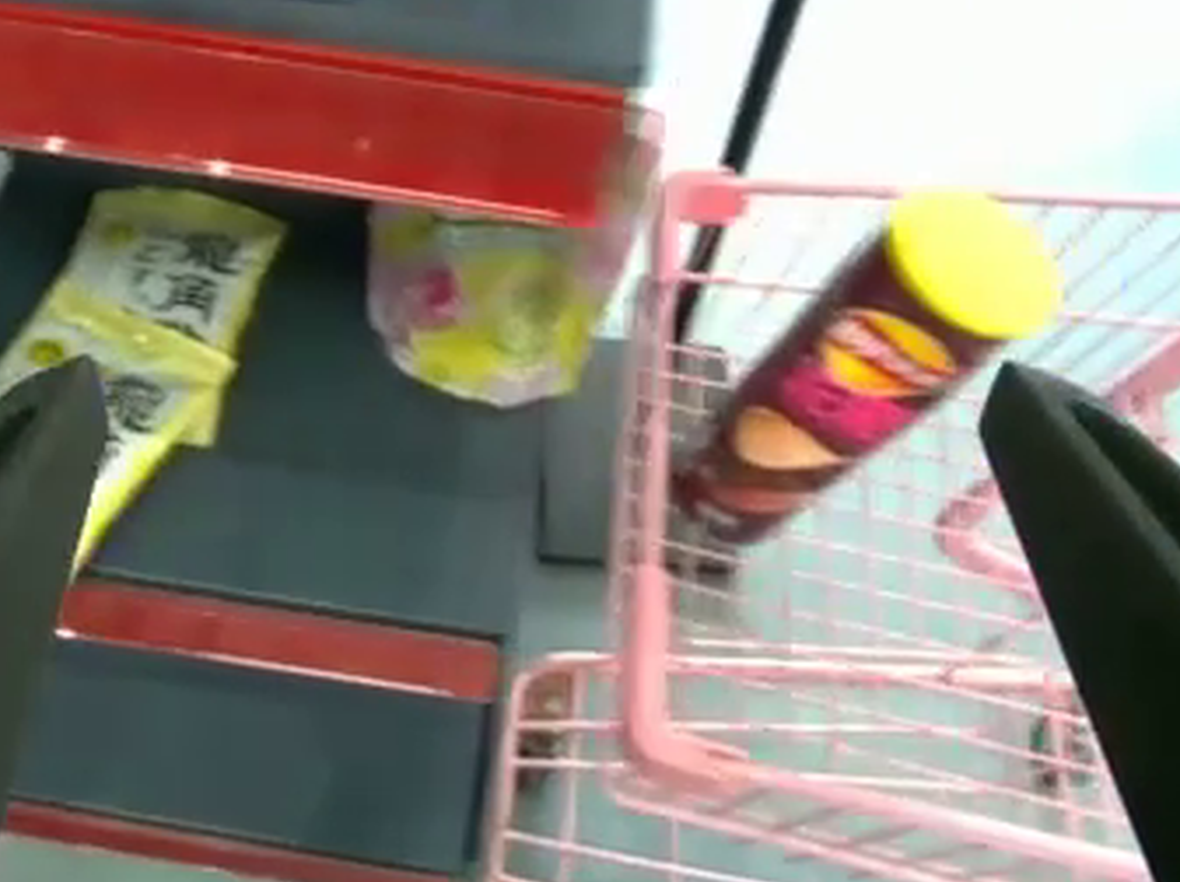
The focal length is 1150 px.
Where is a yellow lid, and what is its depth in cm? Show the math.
Pixel: (971, 260)
Edges: (893, 205), (1050, 317)
Span in the image = sqrt((1050 - 893)**2 + (317 - 205)**2) = 193 px
Actual span ~ 7.1 cm
Depth = focal length * actual span / span in the image = 1150 * 7.1 / 193 = 42.3 cm
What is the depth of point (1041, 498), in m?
0.111
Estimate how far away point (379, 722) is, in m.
1.023
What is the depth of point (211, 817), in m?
0.986
